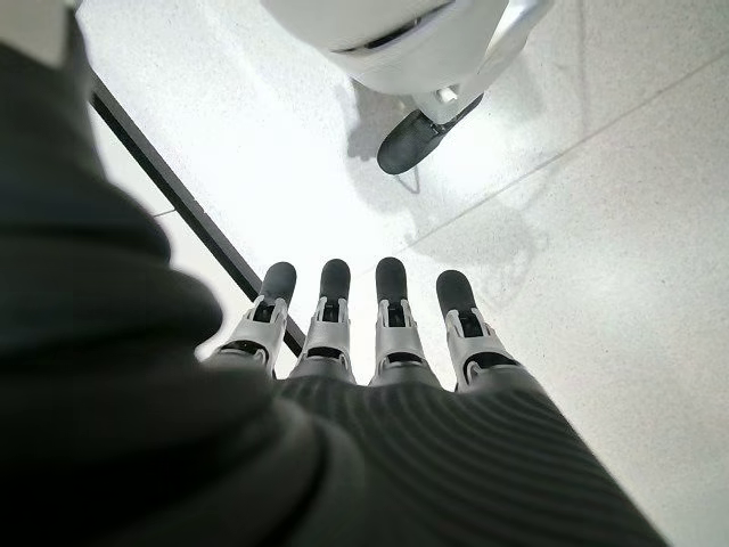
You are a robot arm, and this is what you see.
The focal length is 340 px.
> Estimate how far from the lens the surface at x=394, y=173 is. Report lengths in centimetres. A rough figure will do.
56 cm
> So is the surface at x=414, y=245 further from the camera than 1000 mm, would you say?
no
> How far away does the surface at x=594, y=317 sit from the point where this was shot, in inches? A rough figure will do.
22 in
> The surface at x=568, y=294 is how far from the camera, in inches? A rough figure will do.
22 in
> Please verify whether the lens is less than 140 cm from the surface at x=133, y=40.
yes
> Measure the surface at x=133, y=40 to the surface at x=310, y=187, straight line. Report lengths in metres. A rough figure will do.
0.39 m
